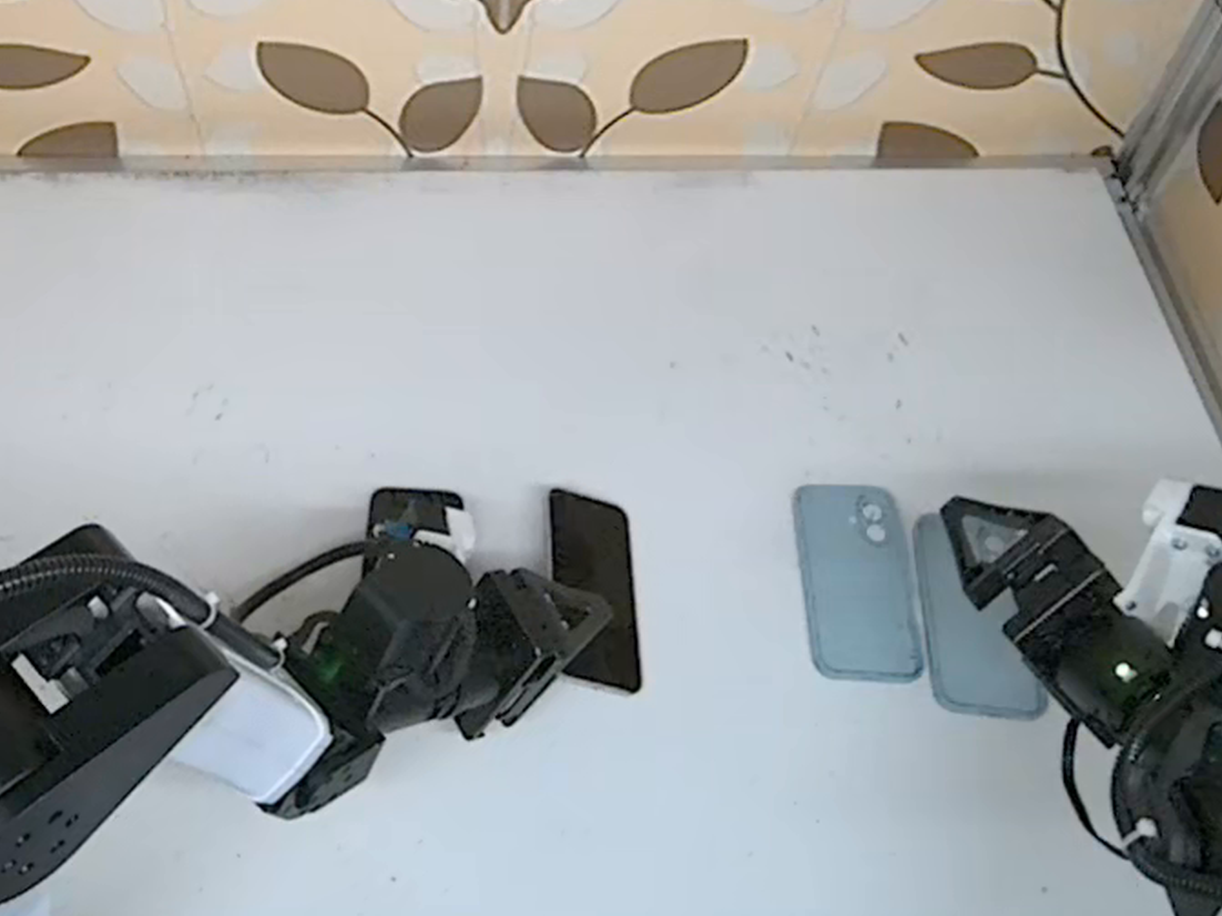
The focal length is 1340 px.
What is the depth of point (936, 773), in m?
0.895
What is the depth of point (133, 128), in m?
1.232
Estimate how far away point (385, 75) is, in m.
1.183
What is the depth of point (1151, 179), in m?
1.234
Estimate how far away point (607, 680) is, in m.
0.889
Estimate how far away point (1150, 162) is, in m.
1.220
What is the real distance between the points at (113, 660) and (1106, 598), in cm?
53.5
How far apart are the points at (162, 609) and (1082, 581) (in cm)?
49.6
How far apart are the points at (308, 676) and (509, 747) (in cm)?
17.5
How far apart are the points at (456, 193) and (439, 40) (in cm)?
14.5
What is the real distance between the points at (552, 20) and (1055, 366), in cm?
50.0
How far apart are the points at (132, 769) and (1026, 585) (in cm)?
49.4
